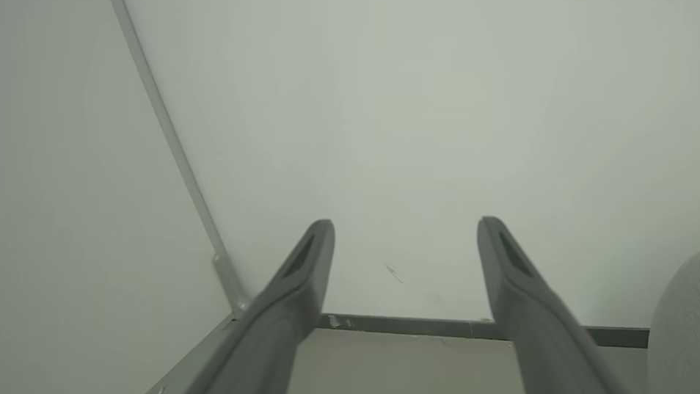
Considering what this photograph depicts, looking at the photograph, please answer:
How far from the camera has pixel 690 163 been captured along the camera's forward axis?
50.4cm

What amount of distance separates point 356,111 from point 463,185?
0.802 feet

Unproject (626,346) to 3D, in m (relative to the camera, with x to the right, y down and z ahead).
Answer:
(0.562, 0.299, 0.651)

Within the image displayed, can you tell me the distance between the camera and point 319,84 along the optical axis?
0.73 metres

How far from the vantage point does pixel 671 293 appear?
38.8 cm

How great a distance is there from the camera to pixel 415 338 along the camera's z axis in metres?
0.84

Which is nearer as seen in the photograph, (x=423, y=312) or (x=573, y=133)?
(x=573, y=133)

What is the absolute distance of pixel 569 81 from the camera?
543 millimetres

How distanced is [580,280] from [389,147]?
0.45 meters

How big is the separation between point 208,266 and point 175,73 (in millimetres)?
458

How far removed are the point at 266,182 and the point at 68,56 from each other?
0.42 meters

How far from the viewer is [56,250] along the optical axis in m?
0.69

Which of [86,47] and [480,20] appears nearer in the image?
[480,20]

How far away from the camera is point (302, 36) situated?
2.344ft

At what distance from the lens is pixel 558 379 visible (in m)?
0.06

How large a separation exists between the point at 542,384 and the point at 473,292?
2.463 ft

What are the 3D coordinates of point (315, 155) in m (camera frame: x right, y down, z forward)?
(-0.068, -0.085, 0.797)

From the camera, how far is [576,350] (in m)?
0.06

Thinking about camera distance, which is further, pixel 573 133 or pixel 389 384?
pixel 389 384

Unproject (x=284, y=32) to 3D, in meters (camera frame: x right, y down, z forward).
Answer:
(-0.116, -0.296, 0.727)

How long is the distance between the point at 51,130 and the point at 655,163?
3.370ft
